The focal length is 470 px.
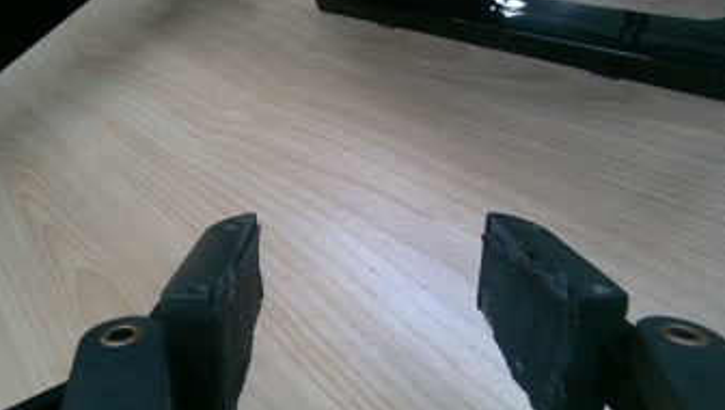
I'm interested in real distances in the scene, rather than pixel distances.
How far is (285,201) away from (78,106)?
0.232 meters

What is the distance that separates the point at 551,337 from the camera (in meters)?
0.075

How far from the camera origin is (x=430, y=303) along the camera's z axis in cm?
18.1

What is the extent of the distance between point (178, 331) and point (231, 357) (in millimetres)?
11

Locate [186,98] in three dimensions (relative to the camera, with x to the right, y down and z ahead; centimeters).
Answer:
(-12.0, -7.3, 31.5)

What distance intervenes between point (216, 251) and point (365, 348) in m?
0.112

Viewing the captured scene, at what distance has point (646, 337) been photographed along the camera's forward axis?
66 millimetres

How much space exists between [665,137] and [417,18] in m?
0.144

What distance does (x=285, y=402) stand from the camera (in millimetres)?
174

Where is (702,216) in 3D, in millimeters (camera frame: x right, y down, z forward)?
(119, 4, 172)

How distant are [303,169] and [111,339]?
184mm

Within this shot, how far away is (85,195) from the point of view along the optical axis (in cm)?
28.7

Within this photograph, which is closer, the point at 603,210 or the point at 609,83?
the point at 603,210

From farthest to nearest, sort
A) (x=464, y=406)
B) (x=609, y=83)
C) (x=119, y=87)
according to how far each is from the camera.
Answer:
(x=119, y=87) > (x=609, y=83) > (x=464, y=406)

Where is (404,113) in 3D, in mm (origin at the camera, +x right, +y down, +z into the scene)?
(21, -47, 245)

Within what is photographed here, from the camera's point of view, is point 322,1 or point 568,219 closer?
point 568,219

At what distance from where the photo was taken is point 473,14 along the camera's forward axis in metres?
0.256

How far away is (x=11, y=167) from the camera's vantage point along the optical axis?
1.100 ft

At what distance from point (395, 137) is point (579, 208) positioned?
0.091 meters

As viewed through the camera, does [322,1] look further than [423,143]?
Yes

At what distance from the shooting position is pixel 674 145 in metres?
0.191

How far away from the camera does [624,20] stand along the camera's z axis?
0.220m

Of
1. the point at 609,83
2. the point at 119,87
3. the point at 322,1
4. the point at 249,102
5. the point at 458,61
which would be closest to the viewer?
the point at 609,83
